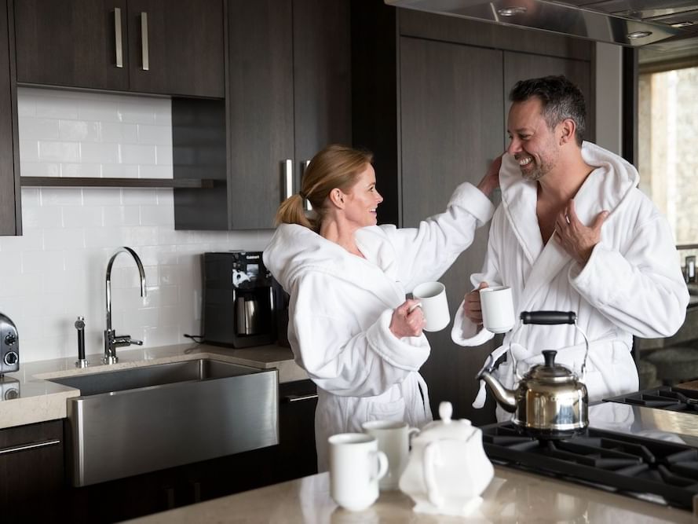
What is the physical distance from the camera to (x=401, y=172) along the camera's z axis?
12.4 ft

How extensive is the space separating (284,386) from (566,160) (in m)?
1.41

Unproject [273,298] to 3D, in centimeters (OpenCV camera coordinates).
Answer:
(-33, 16, 370)

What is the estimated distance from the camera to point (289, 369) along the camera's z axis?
130 inches

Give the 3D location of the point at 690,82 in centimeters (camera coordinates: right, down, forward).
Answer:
(173, -91, 434)

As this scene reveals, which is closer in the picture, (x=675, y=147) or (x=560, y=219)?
(x=560, y=219)

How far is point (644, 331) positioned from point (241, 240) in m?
2.08

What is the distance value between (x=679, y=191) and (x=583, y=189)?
7.18ft

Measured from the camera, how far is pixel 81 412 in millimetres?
2740

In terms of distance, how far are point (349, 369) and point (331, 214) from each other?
52 centimetres

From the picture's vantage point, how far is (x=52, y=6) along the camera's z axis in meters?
3.06

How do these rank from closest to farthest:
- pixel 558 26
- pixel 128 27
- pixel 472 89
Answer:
pixel 558 26 < pixel 128 27 < pixel 472 89

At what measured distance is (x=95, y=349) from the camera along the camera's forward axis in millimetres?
3533

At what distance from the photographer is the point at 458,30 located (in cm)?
395

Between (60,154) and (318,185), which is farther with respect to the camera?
(60,154)

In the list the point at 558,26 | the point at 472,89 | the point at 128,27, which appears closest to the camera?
the point at 558,26

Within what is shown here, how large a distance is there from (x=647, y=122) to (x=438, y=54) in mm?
1336

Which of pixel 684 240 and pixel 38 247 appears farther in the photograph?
pixel 684 240

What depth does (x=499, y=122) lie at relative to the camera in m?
4.14

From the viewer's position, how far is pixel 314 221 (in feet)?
8.41

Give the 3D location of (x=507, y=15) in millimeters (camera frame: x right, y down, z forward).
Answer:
(410, -637, 2207)

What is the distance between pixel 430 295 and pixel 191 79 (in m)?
1.72

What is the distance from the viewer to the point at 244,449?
3141 mm
